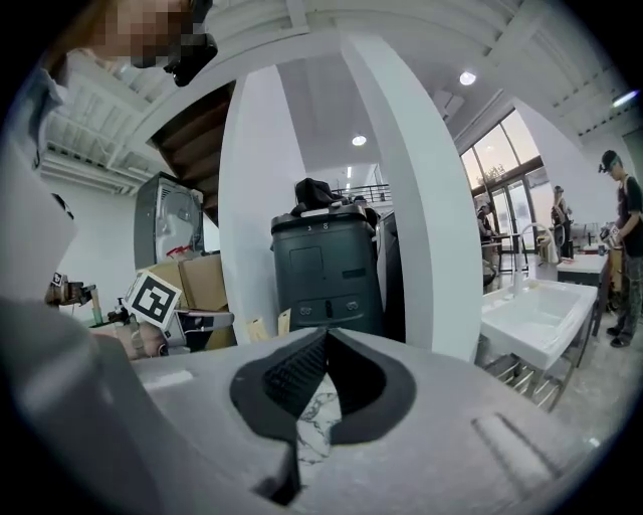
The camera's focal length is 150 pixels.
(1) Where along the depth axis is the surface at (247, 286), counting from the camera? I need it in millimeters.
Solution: About 749 millimeters.
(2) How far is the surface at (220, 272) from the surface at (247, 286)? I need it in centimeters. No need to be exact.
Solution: About 16 centimeters.
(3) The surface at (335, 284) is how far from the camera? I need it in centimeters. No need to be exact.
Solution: About 72 centimeters.
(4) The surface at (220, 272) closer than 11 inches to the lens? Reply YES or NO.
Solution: NO.
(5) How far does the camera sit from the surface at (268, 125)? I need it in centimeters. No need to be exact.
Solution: About 120 centimeters.
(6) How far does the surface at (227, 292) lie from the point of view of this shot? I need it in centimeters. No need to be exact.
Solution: About 68 centimeters.
